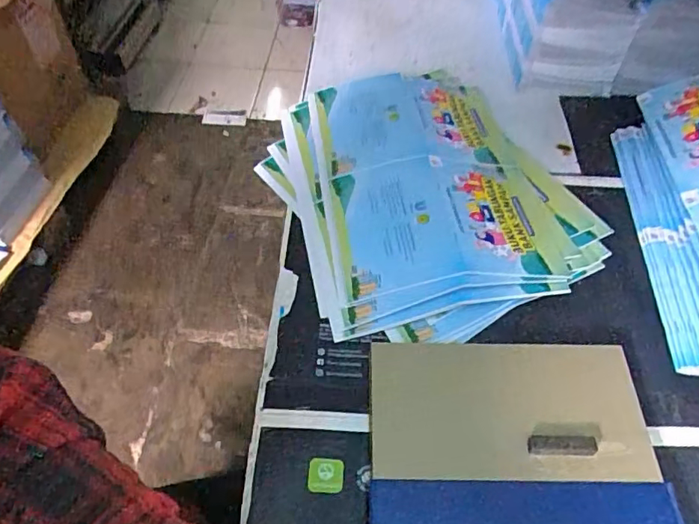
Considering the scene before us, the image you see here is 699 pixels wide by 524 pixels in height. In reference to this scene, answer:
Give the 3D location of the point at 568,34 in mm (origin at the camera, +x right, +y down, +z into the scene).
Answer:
(270, -281, 665)

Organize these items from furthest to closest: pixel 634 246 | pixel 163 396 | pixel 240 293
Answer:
pixel 240 293 > pixel 163 396 > pixel 634 246

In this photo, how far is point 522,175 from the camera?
0.603m

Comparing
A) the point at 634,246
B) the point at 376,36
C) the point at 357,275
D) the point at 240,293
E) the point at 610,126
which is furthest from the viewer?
the point at 240,293

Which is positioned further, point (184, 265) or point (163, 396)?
point (184, 265)

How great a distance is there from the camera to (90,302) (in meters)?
1.454

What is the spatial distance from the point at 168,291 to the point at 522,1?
3.689 feet

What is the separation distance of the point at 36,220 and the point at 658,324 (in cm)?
152.8

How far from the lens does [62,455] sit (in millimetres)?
254

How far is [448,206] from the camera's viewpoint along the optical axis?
52.7 centimetres

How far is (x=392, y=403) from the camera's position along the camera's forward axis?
0.418 metres

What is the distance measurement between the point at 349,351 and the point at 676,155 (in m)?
0.414

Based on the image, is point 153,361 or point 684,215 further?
point 153,361

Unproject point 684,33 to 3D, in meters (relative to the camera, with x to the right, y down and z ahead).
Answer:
(0.415, -0.283, 0.668)

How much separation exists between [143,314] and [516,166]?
1.150 m

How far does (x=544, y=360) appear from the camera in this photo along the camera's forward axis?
0.428m

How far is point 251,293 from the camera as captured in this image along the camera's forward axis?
1463 mm

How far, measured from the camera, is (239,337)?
55.27 inches

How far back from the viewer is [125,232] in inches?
61.77

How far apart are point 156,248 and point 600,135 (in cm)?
124.6

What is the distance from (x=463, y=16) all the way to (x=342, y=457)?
0.729 metres

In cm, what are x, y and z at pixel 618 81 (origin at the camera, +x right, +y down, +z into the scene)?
(35.9, -24.0, 71.9)
